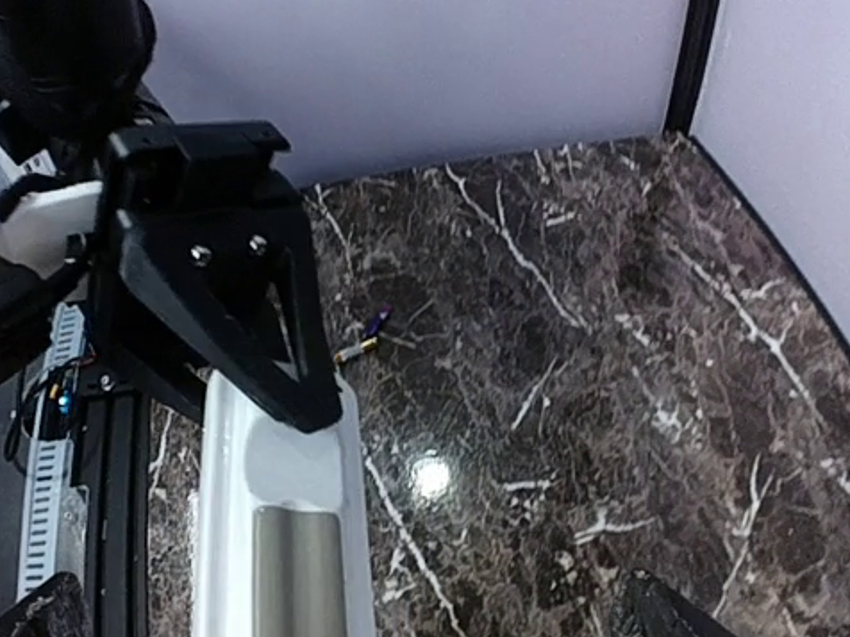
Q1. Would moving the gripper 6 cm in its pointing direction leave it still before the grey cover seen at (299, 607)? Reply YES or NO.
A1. NO

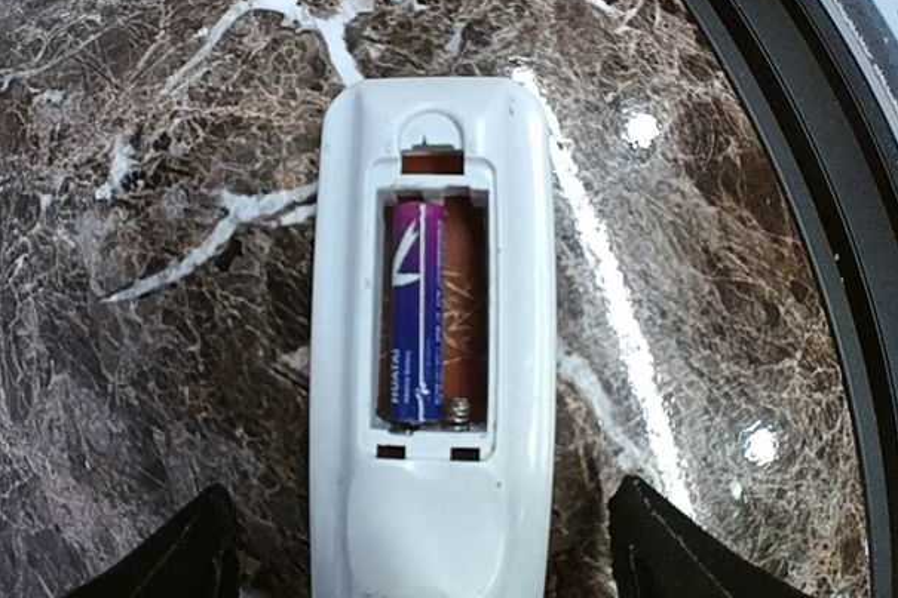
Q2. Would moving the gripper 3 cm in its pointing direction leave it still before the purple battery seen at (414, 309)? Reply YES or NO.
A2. NO

